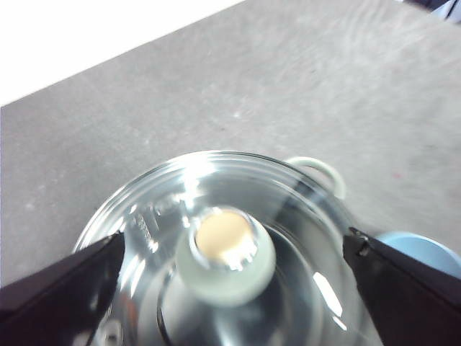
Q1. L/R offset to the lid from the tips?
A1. right 2.2 inches

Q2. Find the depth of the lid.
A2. 13.6 inches

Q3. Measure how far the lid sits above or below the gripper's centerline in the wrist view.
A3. down 6.5 inches

